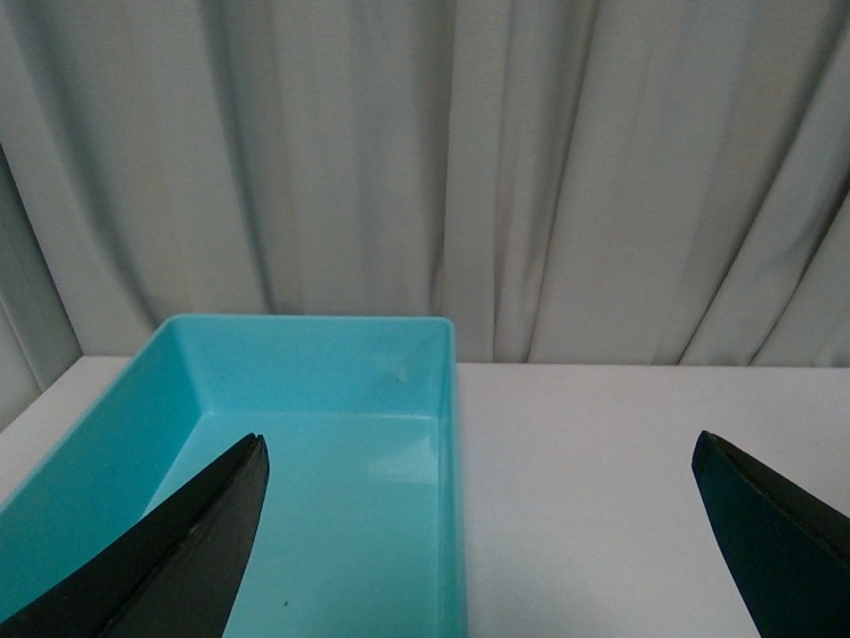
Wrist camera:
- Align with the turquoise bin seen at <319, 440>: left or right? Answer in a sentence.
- In this image, the turquoise bin seen at <319, 440> sits on the gripper's left.
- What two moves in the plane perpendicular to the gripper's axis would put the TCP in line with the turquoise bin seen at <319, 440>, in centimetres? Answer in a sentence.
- To line the gripper up with the turquoise bin seen at <319, 440> in its own frame, it should move 9.9 centimetres to the left and 24.4 centimetres down.
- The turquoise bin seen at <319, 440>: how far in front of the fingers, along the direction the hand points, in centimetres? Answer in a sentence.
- Along the gripper's pointing direction, the turquoise bin seen at <319, 440> lies ahead of the fingertips by 27.0 centimetres.
